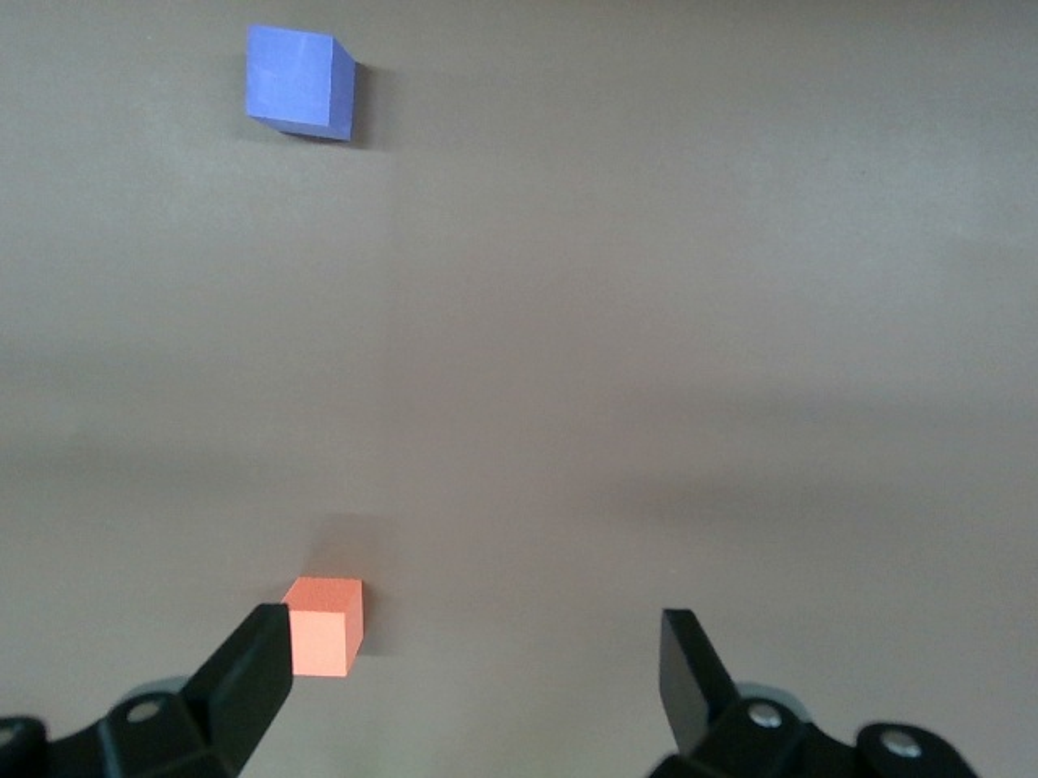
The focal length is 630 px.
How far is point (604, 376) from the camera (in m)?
0.551
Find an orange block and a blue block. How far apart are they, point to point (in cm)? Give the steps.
Orange block: at (326, 607), depth ~ 54.8 cm
Blue block: at (300, 76), depth ~ 44.0 cm
Difference across the image ~ 41.2 cm
Depth difference = 54.8 - 44.0 = 10.8 cm
Distance = sqrt(difference across the image**2 + depth difference**2) = sqrt(41.2**2 + 10.8**2) = 42.6 cm
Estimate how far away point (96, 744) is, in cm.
10.2
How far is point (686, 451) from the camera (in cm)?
56.7
